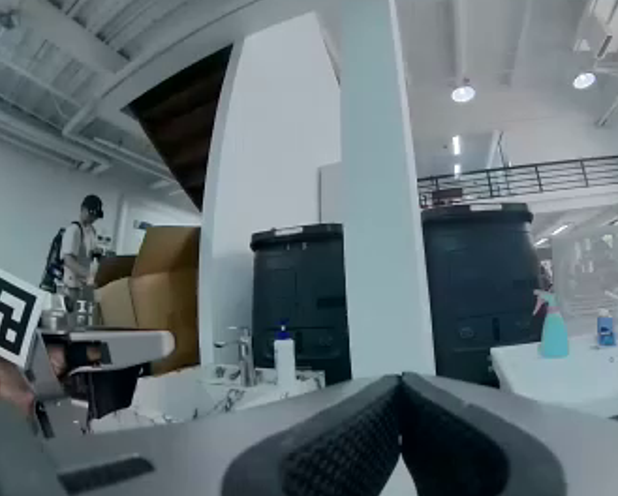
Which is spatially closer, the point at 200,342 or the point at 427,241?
the point at 427,241

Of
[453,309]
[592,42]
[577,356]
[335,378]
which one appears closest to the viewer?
[577,356]

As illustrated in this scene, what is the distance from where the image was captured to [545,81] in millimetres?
4119

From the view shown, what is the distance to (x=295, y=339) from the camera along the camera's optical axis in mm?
1181

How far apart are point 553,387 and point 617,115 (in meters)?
7.21

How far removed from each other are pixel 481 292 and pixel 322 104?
246.5 centimetres

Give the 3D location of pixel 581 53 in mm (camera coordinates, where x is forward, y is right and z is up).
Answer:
(3042, 4833, 3844)

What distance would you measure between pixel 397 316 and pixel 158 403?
72.4cm

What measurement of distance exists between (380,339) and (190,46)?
6.841 ft

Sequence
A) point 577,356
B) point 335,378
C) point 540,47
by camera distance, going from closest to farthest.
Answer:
point 577,356
point 335,378
point 540,47

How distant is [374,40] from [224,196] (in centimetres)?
99.5

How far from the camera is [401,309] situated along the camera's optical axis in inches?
27.87

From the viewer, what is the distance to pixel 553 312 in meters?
0.59

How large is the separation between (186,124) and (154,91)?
39.7 centimetres

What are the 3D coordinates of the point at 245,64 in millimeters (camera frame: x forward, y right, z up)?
(1623, -447, 1102)

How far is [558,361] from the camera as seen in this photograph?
51.7 cm

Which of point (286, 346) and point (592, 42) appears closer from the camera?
point (286, 346)

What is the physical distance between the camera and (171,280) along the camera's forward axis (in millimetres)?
1434

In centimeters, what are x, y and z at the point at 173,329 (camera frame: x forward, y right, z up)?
(139.0, -66.9, -38.9)

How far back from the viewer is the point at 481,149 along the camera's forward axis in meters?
5.42

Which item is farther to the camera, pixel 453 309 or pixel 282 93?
pixel 282 93

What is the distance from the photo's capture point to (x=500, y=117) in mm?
4868

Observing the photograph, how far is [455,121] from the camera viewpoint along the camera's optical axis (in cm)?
537.5
